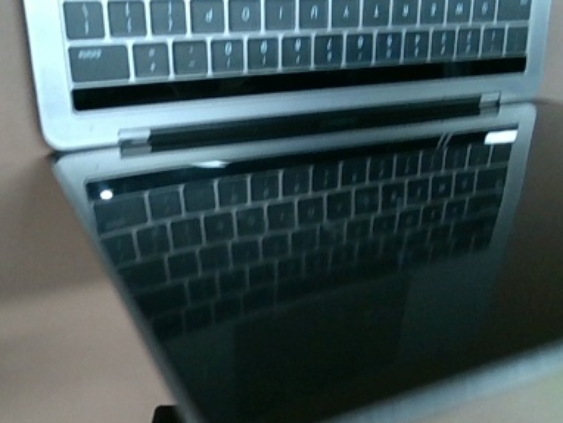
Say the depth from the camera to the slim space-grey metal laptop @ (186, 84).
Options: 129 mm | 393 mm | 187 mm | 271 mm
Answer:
271 mm
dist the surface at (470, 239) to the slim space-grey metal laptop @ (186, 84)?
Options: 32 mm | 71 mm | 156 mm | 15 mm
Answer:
156 mm
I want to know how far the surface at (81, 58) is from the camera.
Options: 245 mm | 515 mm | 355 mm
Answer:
245 mm
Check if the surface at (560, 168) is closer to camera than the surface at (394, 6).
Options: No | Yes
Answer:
Yes
